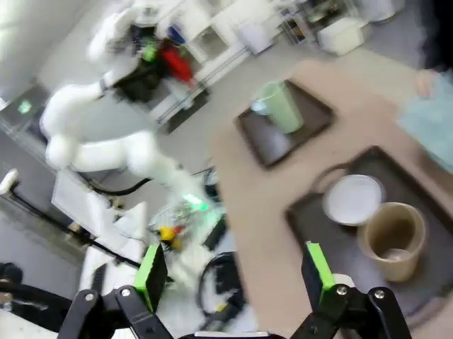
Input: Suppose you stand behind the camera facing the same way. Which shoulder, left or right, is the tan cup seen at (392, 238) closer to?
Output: right
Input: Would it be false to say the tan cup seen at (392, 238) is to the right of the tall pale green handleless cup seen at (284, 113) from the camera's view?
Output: no
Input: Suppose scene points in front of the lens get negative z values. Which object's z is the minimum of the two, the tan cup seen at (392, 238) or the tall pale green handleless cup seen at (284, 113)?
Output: the tall pale green handleless cup
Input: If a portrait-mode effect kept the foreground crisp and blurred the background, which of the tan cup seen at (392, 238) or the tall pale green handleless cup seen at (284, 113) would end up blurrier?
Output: the tall pale green handleless cup
